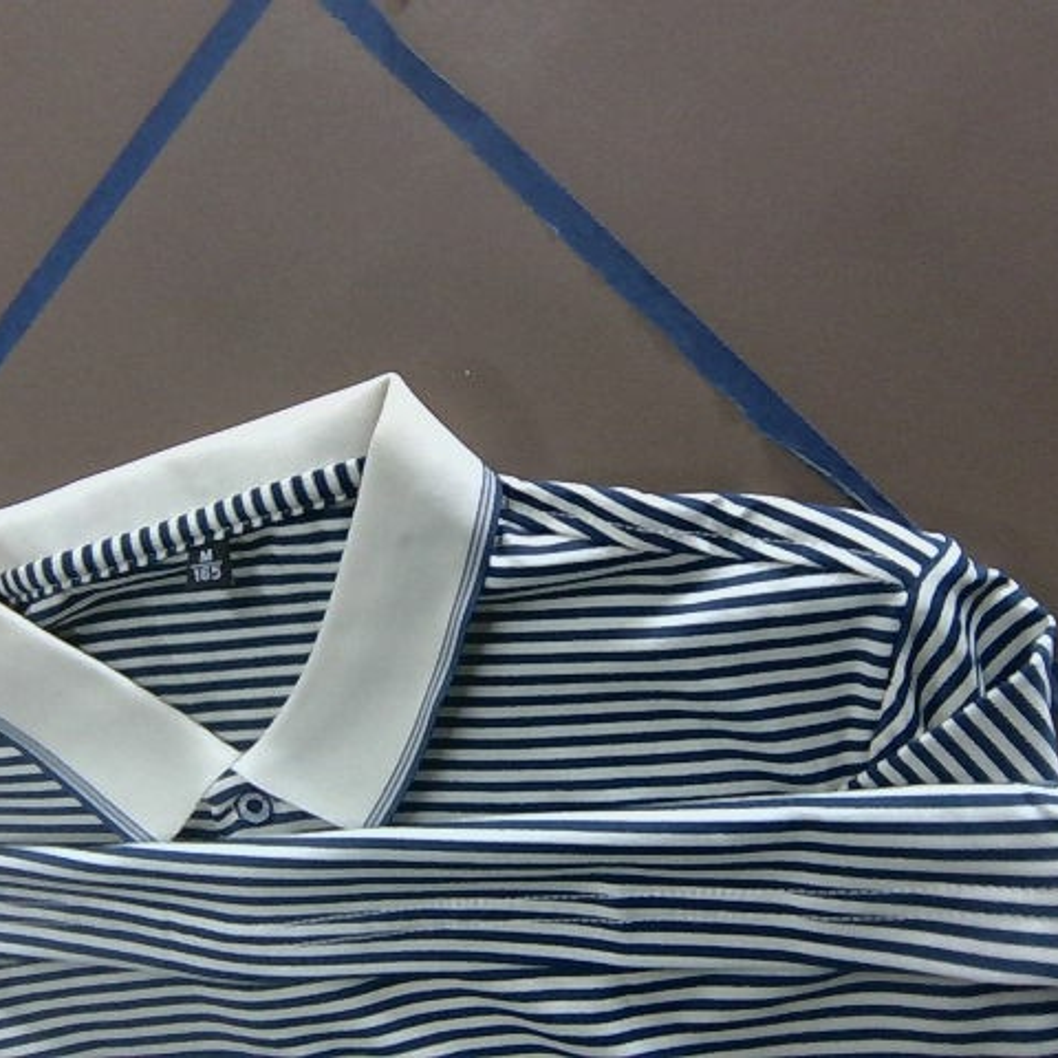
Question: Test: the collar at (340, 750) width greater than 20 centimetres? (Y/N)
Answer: N

